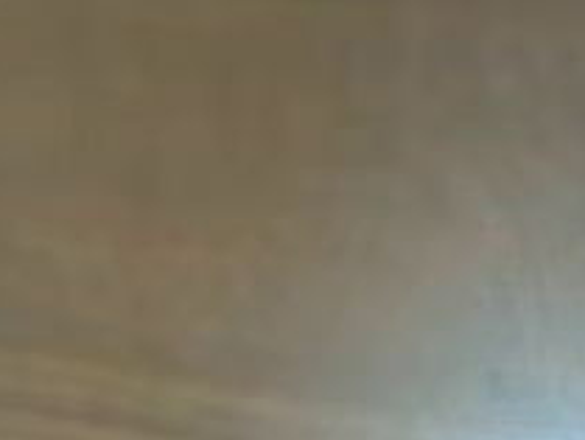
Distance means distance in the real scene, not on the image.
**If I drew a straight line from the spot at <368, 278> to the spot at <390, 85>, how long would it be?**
About 5.5 cm

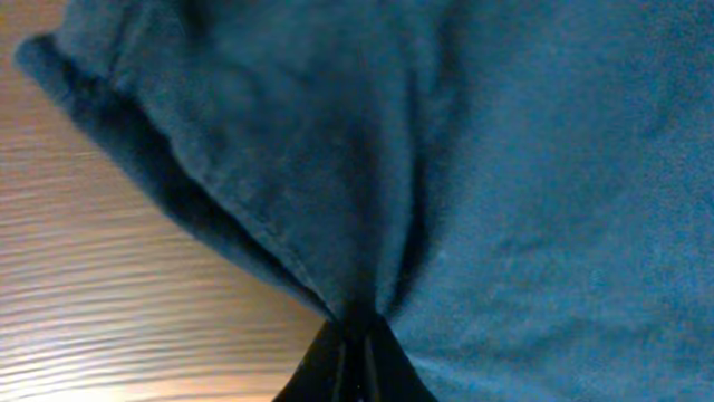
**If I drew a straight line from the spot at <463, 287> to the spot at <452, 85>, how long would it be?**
About 5.5 cm

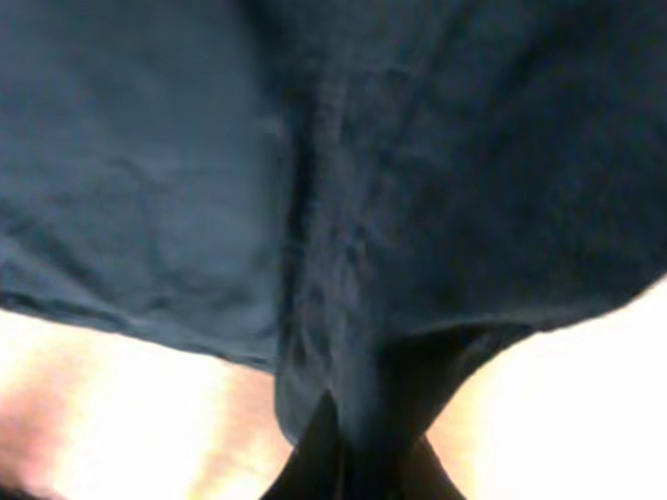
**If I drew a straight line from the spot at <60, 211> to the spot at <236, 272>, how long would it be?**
About 12.1 cm

